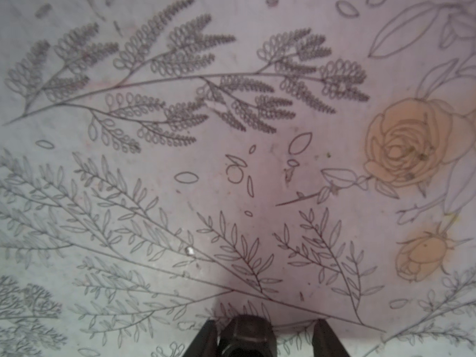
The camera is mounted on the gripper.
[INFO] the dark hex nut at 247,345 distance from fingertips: 0.9 cm
